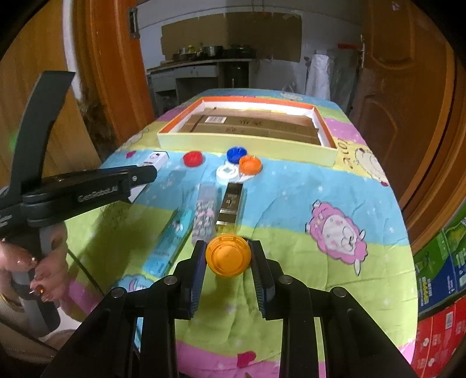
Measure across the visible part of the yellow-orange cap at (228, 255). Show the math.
Real size: about 2.8 cm
Edges: (228, 233), (228, 277)
Apparent size = 277 - 233 = 44 px
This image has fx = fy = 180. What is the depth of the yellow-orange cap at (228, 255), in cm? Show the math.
Depth = focal length * real size / apparent size = 180 * 2.8 / 44 = 11.5 cm
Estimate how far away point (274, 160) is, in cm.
26.2
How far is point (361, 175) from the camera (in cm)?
23.6
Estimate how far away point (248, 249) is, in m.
0.11
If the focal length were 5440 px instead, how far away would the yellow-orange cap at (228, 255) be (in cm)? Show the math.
Depth = focal length * real size / apparent size = 5440 * 2.8 / 44 = 346.2 cm
